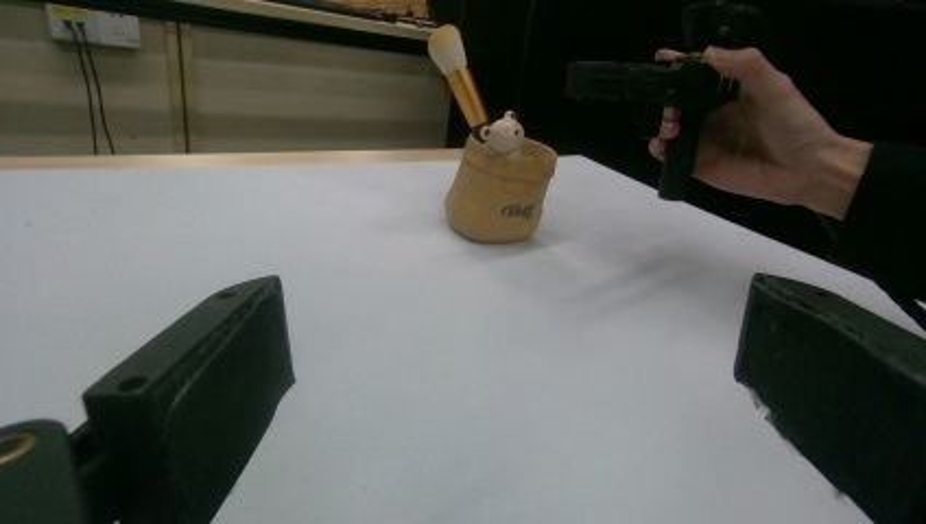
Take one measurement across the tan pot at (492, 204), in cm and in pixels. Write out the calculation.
Physical size ~ 7.5 cm
Edge pixels: (454, 176), (543, 201)
Size in the image = sqrt((543 - 454)**2 + (201 - 176)**2) = 92 px
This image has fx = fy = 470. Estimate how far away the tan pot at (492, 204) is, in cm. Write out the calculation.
Distance = focal length * physical size / size in the image = 470 * 7.5 / 92 = 38.3 cm
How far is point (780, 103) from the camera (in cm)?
32.2
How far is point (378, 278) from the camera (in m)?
0.311
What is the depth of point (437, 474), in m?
0.190
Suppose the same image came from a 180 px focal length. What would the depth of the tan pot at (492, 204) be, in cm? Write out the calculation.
Distance = focal length * physical size / size in the image = 180 * 7.5 / 92 = 14.7 cm
